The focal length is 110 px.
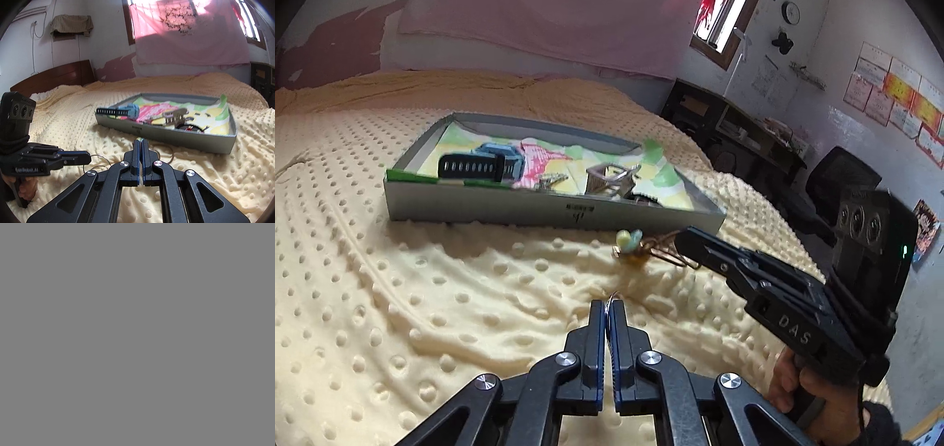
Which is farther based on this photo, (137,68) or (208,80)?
(137,68)

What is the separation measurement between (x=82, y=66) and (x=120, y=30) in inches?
33.13

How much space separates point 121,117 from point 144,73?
1.133 meters

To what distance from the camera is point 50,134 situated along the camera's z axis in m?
0.251

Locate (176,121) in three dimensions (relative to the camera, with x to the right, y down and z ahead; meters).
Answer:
(0.078, 0.011, 0.204)

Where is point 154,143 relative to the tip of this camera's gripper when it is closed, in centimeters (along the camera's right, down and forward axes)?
(2.6, 1.1, 4.5)

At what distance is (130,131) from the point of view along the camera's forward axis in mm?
220

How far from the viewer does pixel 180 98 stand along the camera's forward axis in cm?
37.4

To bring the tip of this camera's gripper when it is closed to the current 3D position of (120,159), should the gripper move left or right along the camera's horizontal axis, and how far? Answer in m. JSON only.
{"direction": "left", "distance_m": 0.031}

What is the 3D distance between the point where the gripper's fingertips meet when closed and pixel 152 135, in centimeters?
6.1

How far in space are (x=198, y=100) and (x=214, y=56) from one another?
83.4cm

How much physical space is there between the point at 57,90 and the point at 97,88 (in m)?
0.547

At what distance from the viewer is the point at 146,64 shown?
3.867 feet

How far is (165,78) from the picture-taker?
1.048m

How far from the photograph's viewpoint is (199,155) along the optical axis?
5.02 inches

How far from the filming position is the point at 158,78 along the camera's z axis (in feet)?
3.562

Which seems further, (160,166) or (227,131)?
(227,131)

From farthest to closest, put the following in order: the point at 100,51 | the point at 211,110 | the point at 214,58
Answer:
the point at 100,51
the point at 214,58
the point at 211,110

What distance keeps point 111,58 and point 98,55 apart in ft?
1.053

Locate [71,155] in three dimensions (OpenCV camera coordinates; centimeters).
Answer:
(-9.1, 5.5, 11.6)

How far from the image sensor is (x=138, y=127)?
201 mm

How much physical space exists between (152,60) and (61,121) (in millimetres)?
1111

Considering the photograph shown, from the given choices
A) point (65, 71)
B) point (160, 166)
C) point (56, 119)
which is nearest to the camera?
point (160, 166)

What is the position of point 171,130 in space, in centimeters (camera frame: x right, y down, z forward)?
(5.2, 2.3, 15.9)

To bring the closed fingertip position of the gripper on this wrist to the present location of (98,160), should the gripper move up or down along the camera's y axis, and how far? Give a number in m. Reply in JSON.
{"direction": "down", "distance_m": 0.042}

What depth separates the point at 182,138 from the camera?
15.2 centimetres
